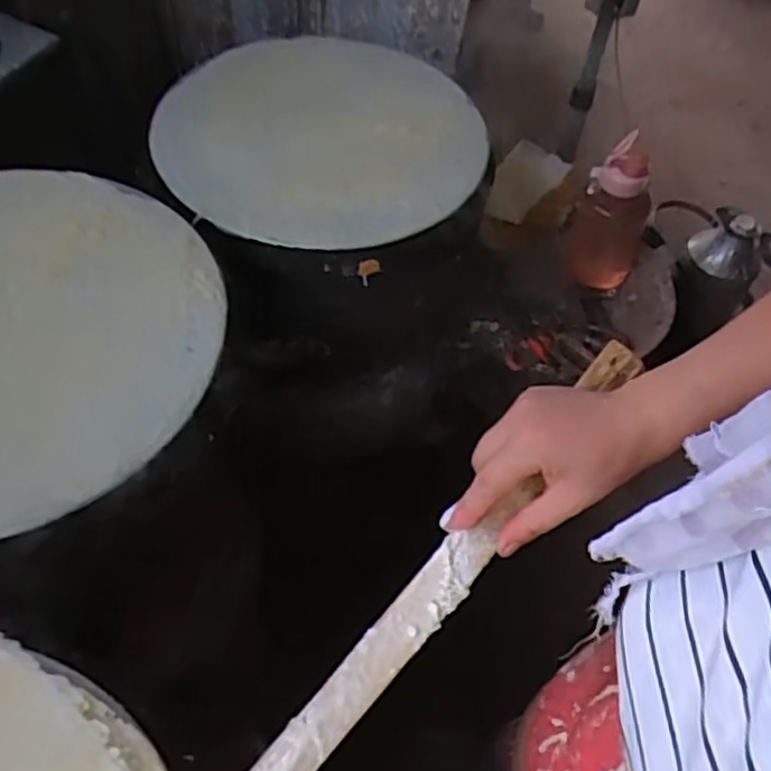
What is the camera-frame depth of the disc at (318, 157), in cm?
76.2
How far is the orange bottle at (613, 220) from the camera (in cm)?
113.0
